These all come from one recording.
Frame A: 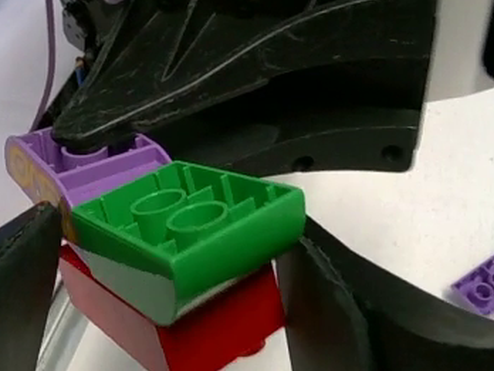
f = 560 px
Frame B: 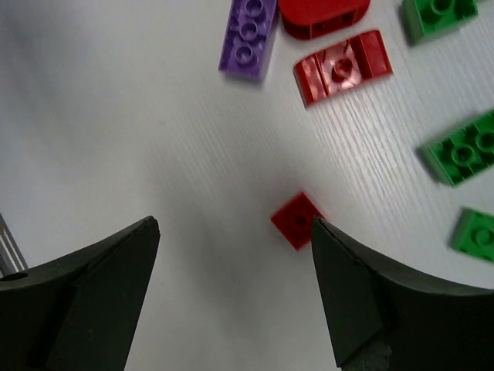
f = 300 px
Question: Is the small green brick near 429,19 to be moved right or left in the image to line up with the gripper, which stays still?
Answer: left

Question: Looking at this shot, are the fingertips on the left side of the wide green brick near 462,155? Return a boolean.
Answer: true

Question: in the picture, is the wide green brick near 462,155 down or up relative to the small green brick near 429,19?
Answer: down

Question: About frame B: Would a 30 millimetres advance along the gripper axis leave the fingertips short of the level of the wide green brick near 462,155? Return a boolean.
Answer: true

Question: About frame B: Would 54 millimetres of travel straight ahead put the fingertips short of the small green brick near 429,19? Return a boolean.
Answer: true

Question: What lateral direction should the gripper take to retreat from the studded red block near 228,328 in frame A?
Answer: left

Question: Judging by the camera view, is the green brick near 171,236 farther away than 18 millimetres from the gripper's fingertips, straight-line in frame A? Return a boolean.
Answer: true

